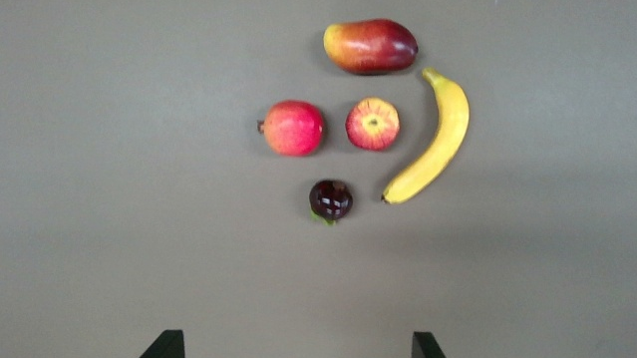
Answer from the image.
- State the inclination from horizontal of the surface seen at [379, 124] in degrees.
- 4 degrees
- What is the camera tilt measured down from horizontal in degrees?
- 82 degrees
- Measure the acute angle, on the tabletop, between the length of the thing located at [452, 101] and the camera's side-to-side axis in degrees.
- 74 degrees
